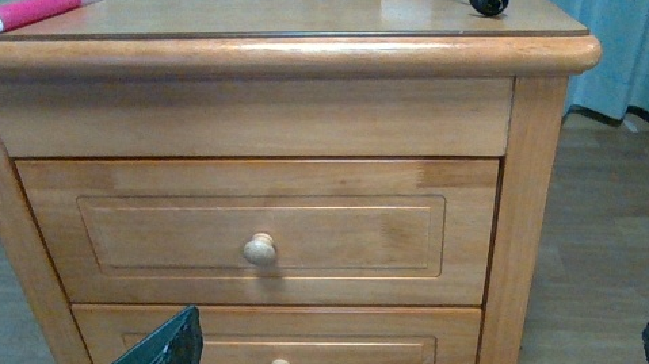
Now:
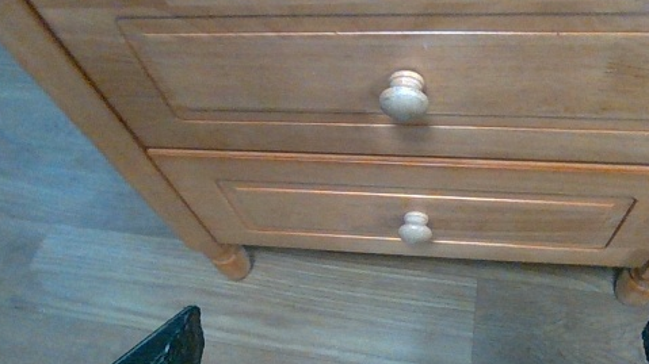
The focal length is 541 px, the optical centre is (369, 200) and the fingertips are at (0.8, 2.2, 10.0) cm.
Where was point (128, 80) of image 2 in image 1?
[72, 243]
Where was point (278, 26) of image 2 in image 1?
[181, 203]
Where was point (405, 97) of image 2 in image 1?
[259, 246]
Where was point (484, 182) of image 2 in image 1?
[326, 326]
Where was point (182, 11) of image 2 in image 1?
[122, 192]
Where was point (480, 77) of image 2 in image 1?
[309, 238]
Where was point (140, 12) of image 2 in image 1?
[94, 193]
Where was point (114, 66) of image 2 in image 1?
[65, 232]
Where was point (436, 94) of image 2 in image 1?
[283, 251]
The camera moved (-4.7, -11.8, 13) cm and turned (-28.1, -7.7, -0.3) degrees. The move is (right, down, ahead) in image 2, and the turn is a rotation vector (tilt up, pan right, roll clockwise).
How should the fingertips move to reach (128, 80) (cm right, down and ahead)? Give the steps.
Match in image 1: (72, 243)
Lens distortion: small
With the camera's turn undone = (72, 243) rotated by (28.1, 7.7, 0.3) degrees = (142, -31)
Parallax in y = -31 - 80 = -111 px
Pixels from centre = -31 - 200 = -231 px
Depth = (focal length × move down - pixels from centre × move ahead) / parallax = (541 × (-11.8) - (-231) × 13) / (-111) = (-6383.8 - (-3003)) / (-111) = -3380.8 / (-111) = 30.5 cm
Right of the camera = (x - centre x) × depth / focal length = (128 - 369) × 30.5 / 541 = -13.6 cm
Down from the camera = (y - centre y) × depth / focal length = (80 - 200) × 30.5 / 541 = -6.8 cm
From the fingertips = (right, down, depth) - fingertips = (-13.6, -6.8, 30.5) - (0.8, 2.2, 10.0) = (-14.4, -9.0, 20.5) cm
Would the fingertips close on that exact spot? no
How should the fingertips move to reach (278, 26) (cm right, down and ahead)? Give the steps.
Match in image 1: (181, 203)
Lens distortion: small
With the camera's turn undone = (181, 203) rotated by (28.1, 7.7, 0.3) degrees = (243, -81)
Parallax in y = -81 - 26 = -107 px
Pixels from centre = -81 - 200 = -281 px
Depth = (focal length × move down - pixels from centre × move ahead) / parallax = (541 × (-11.8) - (-281) × 13) / (-107) = (-6383.8 - (-3653)) / (-107) = -2730.8 / (-107) = 25.5 cm
Right of the camera = (x - centre x) × depth / focal length = (278 - 369) × 25.5 / 541 = -4.3 cm
Down from the camera = (y - centre y) × depth / focal length = (26 - 200) × 25.5 / 541 = -8.2 cm
From the fingertips = (right, down, depth) - fingertips = (-4.3, -8.2, 25.5) - (0.8, 2.2, 10.0) = (-5.1, -10.4, 15.5) cm
Would the fingertips close on that exact spot? no
